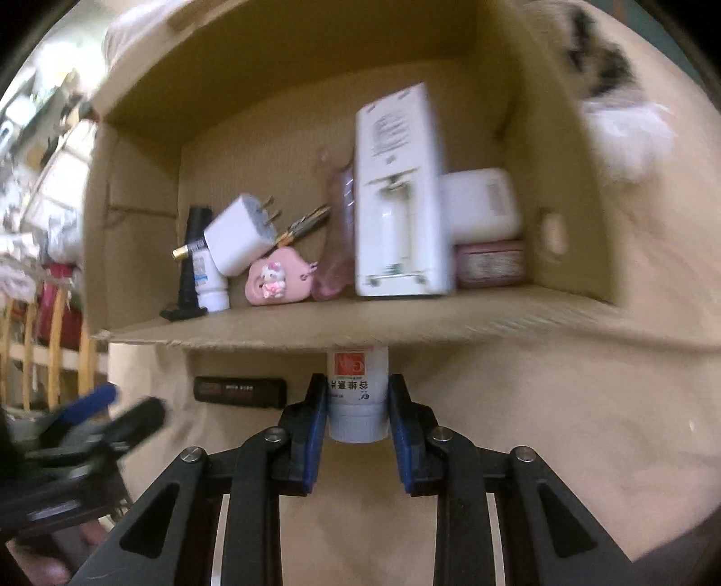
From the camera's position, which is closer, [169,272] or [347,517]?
[347,517]

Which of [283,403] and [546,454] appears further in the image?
[283,403]

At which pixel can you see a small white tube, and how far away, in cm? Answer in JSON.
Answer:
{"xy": [358, 392], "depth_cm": 10.6}

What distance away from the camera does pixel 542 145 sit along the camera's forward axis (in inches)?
3.34

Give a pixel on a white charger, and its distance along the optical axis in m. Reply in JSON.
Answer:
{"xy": [241, 235], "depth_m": 0.159}

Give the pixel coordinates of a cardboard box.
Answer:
(361, 325)

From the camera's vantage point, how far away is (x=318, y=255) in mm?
169

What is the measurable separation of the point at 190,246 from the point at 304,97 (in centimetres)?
14.1

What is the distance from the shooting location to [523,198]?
0.411 ft

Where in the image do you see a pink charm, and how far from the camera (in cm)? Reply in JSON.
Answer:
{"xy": [277, 277], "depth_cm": 16.3}

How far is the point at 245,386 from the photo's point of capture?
6.46 inches

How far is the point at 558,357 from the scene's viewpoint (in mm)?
120

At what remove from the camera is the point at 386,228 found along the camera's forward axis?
131 mm

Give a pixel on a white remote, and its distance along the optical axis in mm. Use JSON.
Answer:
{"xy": [397, 189], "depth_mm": 126}

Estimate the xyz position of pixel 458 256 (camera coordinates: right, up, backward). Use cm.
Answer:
(5.2, 3.0, -13.8)

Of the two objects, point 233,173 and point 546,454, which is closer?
point 546,454

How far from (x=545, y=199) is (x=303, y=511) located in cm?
22.0

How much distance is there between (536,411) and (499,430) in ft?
0.075

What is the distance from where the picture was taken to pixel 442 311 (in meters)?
0.091

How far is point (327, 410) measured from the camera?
109 mm

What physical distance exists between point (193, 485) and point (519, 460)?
0.291 feet

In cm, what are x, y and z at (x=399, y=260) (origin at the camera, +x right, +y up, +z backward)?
(2.0, 2.5, -12.9)
